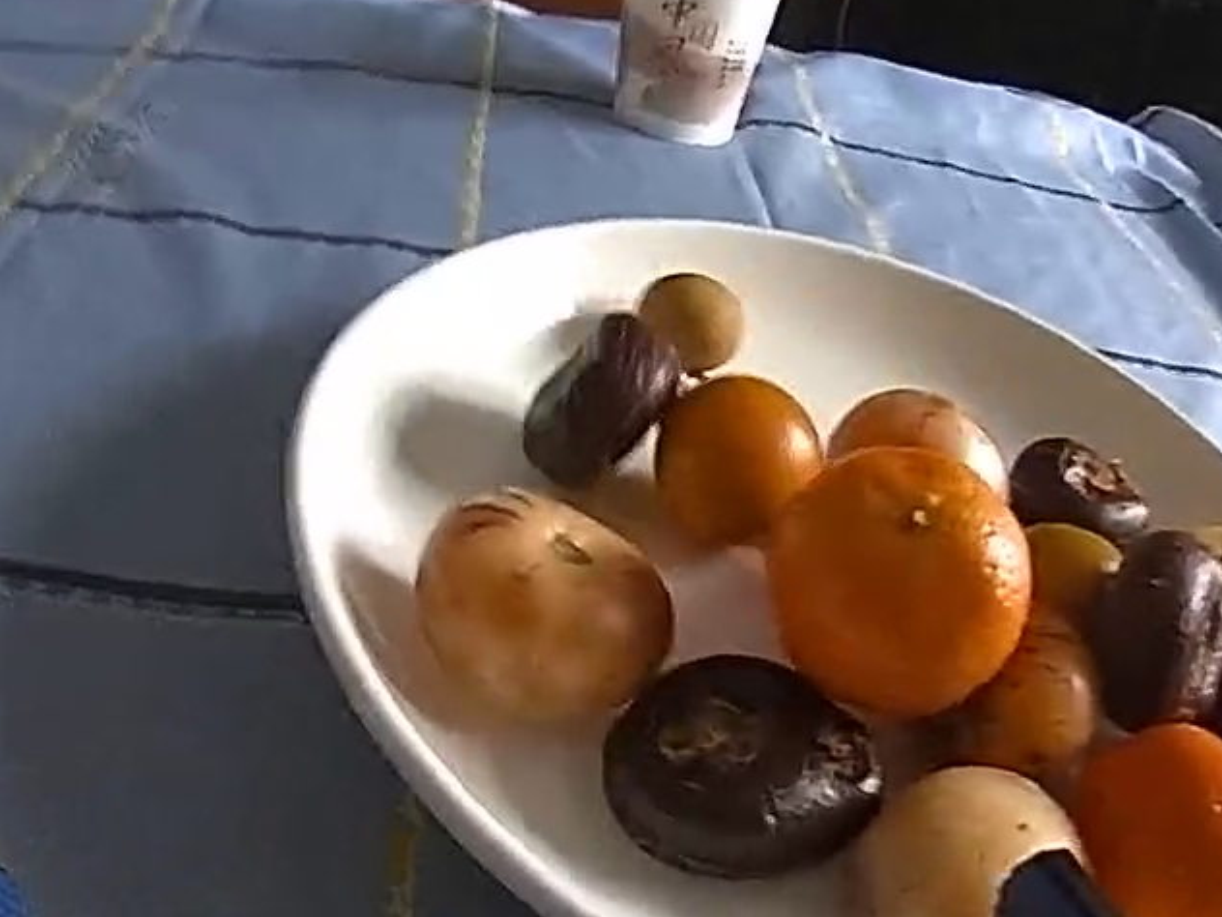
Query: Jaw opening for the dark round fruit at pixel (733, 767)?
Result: 4.3 cm
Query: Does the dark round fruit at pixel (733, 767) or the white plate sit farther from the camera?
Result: The white plate
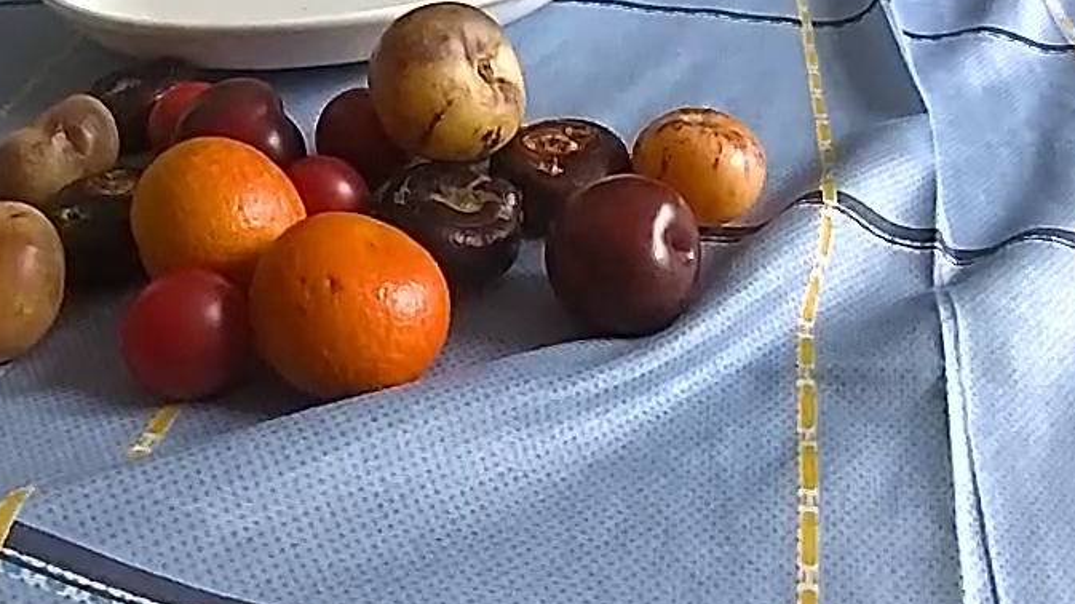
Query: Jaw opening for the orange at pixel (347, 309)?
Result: 4.6 cm
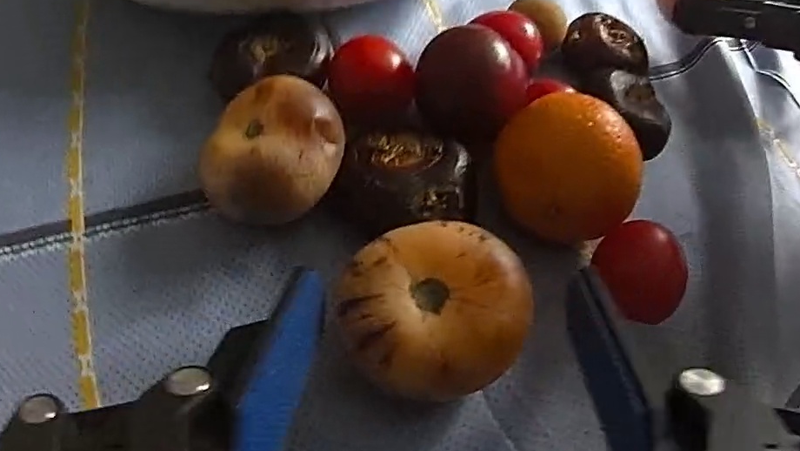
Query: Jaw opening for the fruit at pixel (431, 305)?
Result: 4.6 cm
